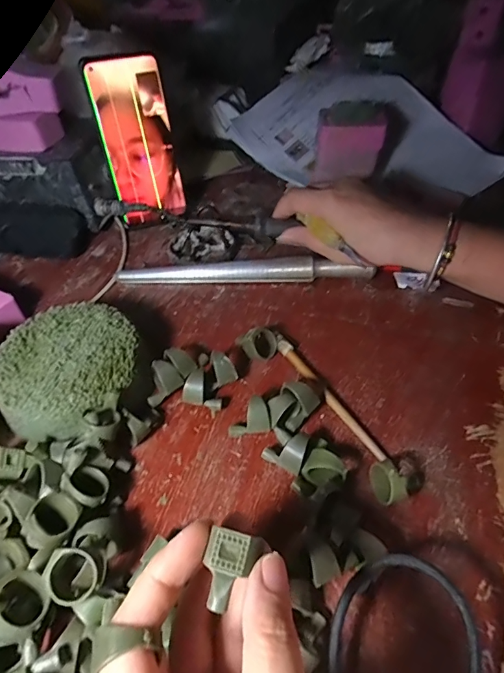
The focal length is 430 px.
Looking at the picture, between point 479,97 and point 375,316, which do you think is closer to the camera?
point 375,316

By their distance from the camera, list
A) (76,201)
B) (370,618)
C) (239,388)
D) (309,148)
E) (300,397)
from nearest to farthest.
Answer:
(370,618)
(300,397)
(239,388)
(76,201)
(309,148)

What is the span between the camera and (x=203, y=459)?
0.29 metres

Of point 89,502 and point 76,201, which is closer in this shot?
point 89,502

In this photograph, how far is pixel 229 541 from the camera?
0.559 feet

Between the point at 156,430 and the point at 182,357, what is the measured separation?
0.184 feet

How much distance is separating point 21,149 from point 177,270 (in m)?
0.20

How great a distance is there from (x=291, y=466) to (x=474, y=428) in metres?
0.14

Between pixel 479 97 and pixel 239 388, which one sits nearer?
pixel 239 388

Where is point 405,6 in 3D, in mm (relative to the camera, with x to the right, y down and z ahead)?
(186, -398, 517)

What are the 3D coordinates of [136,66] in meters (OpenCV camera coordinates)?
(-0.109, -0.255, 0.403)

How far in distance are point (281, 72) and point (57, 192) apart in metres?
0.36

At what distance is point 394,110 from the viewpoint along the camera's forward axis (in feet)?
1.76

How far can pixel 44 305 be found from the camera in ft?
1.30

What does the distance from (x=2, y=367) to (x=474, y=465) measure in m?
0.33

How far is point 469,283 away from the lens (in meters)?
0.36

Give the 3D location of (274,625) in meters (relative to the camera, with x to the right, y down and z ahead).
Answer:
(0.008, 0.101, 0.150)

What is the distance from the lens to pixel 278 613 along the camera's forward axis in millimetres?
155

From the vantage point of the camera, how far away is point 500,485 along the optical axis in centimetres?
27.4

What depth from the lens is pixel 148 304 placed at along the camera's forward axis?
392 mm

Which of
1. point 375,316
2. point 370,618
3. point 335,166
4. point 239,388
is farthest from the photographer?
point 335,166

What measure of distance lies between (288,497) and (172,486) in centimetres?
7.5

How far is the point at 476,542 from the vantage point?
0.825 feet
